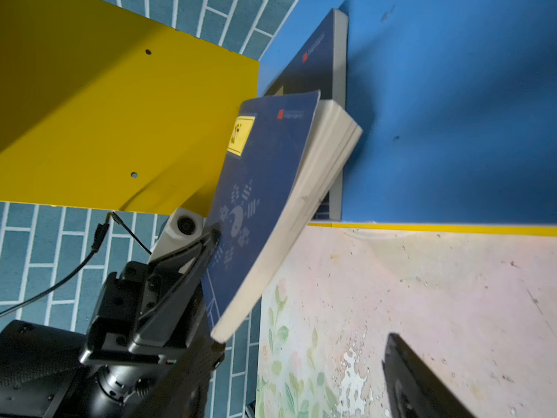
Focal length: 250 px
How far forward must the end effector still travel before its fingertips draw level with the held paperback at (261, 185)?
About 3.0 inches
Does the TCP fall short of the flat navy book at (319, 52) after 3 inches along its heading?
Yes
To have my jaws aim straight at the flat navy book at (319, 52), which way in my camera view: up or down?
Up
Move the jaws to point at the held paperback at (261, 185): how far each way?
Left by 0.7 inches, up by 1.1 inches
Please say if the flat navy book at (319, 52) is on the left or right of the tool.
Right
